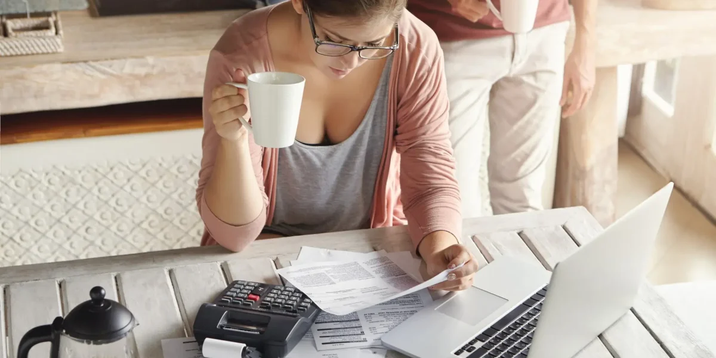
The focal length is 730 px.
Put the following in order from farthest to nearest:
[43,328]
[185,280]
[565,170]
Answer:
[565,170] > [185,280] > [43,328]

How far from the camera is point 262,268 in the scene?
1.16 m

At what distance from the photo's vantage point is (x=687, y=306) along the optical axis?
5.65 feet

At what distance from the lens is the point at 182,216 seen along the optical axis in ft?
7.86

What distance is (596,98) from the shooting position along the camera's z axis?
2.43 m

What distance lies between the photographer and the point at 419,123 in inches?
53.1

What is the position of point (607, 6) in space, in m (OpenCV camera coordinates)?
(0.84, -0.58, 2.43)

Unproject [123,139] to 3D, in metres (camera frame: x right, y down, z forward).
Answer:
(-0.72, -0.12, 2.24)

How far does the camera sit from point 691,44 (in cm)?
243

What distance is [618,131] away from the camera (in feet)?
10.7

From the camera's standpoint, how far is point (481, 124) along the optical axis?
2.01m

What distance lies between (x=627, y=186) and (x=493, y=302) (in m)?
2.03

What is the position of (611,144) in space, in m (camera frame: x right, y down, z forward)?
(0.87, -0.12, 2.49)

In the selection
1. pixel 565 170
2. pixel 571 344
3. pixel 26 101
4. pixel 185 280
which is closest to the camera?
pixel 571 344

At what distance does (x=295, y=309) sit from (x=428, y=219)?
348mm

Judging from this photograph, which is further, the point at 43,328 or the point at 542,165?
the point at 542,165

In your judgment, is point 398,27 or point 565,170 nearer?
point 398,27

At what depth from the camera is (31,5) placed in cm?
225

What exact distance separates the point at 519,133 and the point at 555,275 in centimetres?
134

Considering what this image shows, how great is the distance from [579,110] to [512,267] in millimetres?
1322

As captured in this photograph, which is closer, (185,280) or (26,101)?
(185,280)

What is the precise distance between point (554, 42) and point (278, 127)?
122cm

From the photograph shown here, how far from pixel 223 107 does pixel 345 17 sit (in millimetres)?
228
